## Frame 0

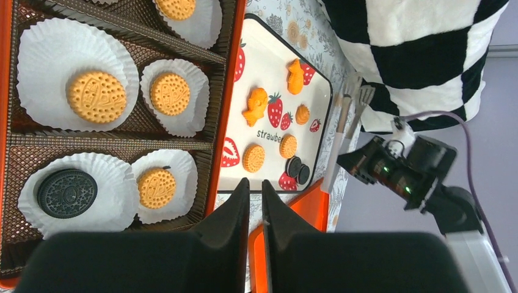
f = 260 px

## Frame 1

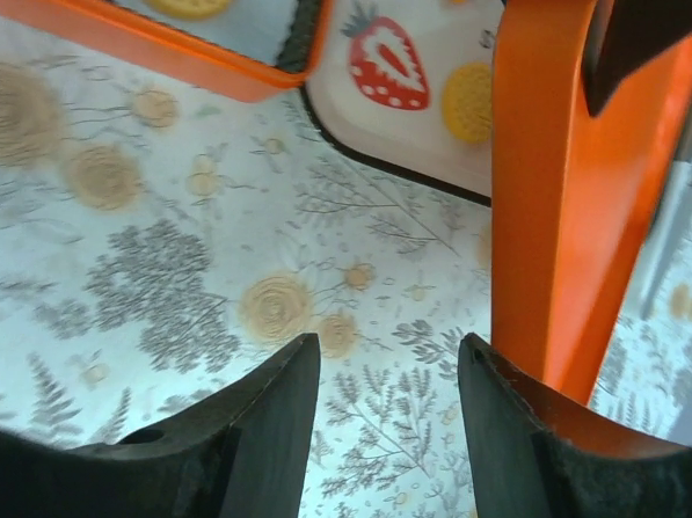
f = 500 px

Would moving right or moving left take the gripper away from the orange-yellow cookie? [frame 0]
right

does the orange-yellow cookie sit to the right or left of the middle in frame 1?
right

